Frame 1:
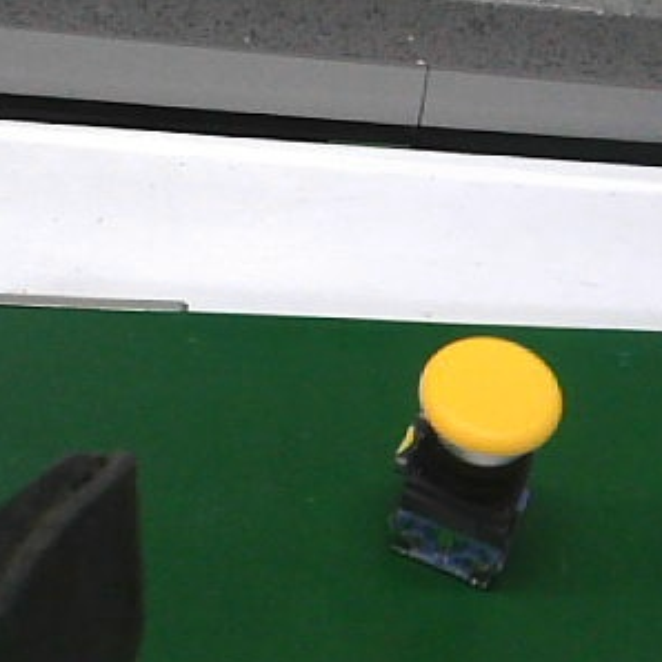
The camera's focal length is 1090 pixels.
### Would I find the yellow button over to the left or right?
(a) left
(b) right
b

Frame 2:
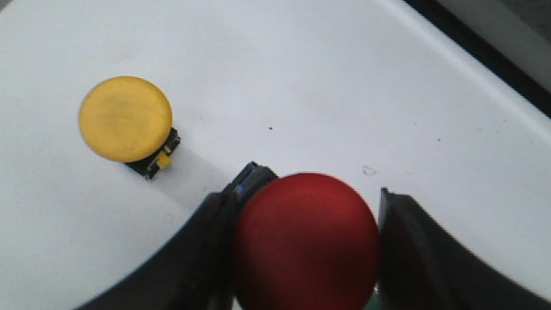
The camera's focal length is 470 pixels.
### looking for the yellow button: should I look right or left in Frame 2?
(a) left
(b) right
a

